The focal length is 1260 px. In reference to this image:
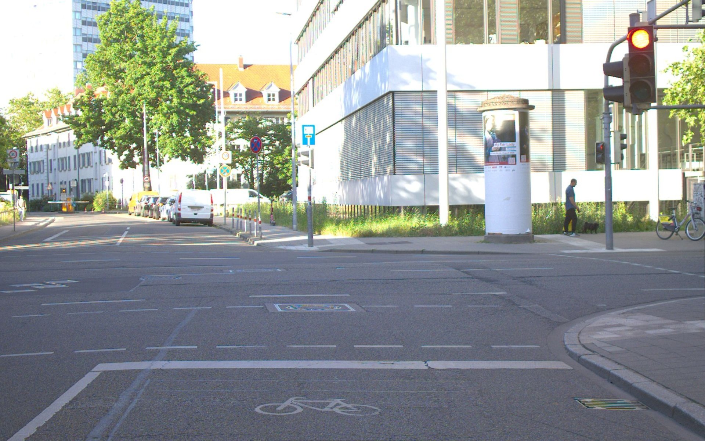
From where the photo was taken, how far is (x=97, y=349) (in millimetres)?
12869

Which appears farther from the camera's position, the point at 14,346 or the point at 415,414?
the point at 14,346

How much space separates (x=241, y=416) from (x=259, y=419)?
20 centimetres

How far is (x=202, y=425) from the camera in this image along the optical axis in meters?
8.57

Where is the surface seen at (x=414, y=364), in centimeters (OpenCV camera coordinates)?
(60, 136, 1163)

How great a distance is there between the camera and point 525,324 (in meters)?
15.0

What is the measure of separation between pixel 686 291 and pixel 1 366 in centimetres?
1117

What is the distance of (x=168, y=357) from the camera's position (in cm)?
1187

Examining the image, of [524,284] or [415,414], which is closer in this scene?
[415,414]

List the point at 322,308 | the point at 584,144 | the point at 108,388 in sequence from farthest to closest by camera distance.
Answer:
the point at 584,144, the point at 322,308, the point at 108,388

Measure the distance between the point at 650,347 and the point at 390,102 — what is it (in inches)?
1523

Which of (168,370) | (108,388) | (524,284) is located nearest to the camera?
(108,388)

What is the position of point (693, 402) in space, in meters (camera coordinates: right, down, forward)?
(2.53, 1.36, 9.26)

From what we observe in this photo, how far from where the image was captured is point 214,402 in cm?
941

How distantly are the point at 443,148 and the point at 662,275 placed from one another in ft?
82.9

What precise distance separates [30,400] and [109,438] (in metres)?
1.86

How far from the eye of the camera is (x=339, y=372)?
435 inches

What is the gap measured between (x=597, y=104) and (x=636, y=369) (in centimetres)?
4664

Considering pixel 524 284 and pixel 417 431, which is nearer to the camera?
pixel 417 431

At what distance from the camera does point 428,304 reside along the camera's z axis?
17300mm

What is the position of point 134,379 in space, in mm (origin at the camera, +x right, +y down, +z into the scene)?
(-1827, 1378, 10681)

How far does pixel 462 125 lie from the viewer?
47281 millimetres

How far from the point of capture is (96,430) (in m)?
8.42
